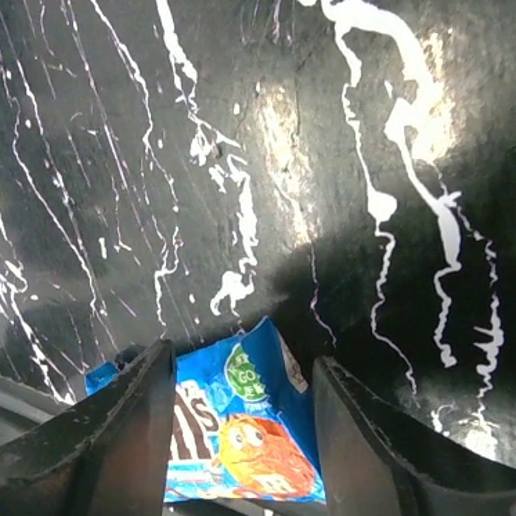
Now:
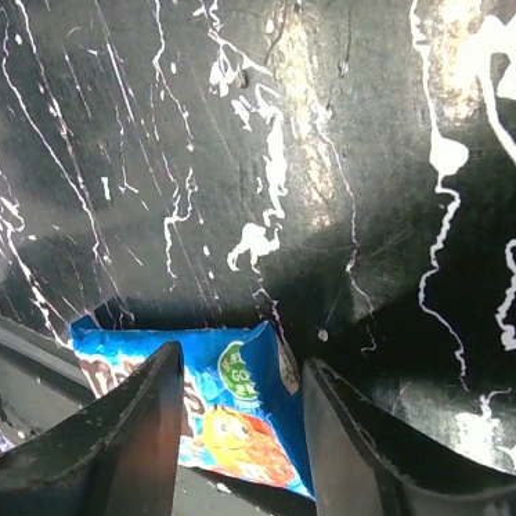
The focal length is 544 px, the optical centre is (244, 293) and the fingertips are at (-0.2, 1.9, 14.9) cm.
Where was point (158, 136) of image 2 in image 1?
[148, 200]
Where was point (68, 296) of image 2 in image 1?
[67, 351]
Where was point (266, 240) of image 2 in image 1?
[242, 285]
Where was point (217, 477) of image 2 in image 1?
out of view
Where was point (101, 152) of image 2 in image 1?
[99, 217]
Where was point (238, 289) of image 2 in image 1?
[221, 332]
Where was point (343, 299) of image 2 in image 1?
[310, 333]
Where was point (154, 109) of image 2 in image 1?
[144, 178]
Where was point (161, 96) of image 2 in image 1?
[150, 166]
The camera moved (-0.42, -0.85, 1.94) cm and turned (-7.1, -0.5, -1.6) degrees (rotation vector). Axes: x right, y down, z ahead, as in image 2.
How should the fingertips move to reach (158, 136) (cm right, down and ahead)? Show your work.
Same point in image 1: (148, 200)
Lens distortion: small
Corrected for the turn = (148, 200) rotated by (7.1, 0.5, 1.6) degrees = (154, 126)
Disparity in y = 126 - 136 = -10 px
Pixels from centre = 126 - 293 = -167 px
Depth = (focal length · move down - pixels from centre · move ahead) / disparity = (544 · (-0.85) - (-167) · 1.94) / (-10) = (-462.4 - (-323.98)) / (-10) = -138.42 / (-10) = 13.8 cm
Right of the camera = (x - centre x) · depth / focal length = (158 - 244) · 13.8 / 544 = -2.2 cm
Down from the camera = (y - centre y) · depth / focal length = (136 - 293) · 13.8 / 544 = -4.0 cm
From the fingertips = (right, down, depth) - fingertips = (-2.2, -4.0, 13.8) - (-0.2, 1.9, 14.9) = (-2.0, -5.9, -1.1) cm
Is that point where the fingertips would close? no
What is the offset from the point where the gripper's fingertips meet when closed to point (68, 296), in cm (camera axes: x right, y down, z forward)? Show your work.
Same point in image 1: (67, 351)
Lens distortion: small
Corrected for the turn = (67, 351) rotated by (7.1, 0.5, 1.6) degrees = (72, 278)
Disparity in y = 278 - 296 = -18 px
Pixels from centre = 278 - 293 = -15 px
Depth = (focal length · move down - pixels from centre · move ahead) / disparity = (544 · (-0.85) - (-15) · 1.94) / (-18) = (-462.4 - (-29.1)) / (-18) = -433.3 / (-18) = 24.1 cm
Right of the camera = (x - centre x) · depth / focal length = (68 - 244) · 24.1 / 544 = -7.8 cm
Down from the camera = (y - centre y) · depth / focal length = (296 - 293) · 24.1 / 544 = 0.1 cm
From the fingertips = (right, down, depth) - fingertips = (-7.8, 0.1, 24.1) - (-0.2, 1.9, 14.9) = (-7.6, -1.8, 9.2) cm
Is that point where the fingertips would close? no
